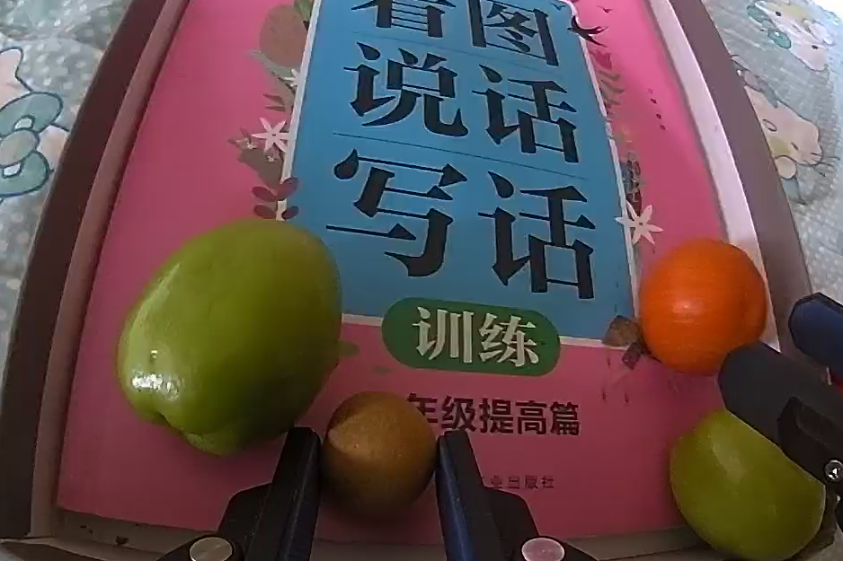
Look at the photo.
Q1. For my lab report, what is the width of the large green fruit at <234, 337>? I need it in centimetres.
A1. I'd put it at 4.2cm.

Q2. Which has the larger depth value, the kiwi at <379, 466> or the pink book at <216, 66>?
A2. The pink book.

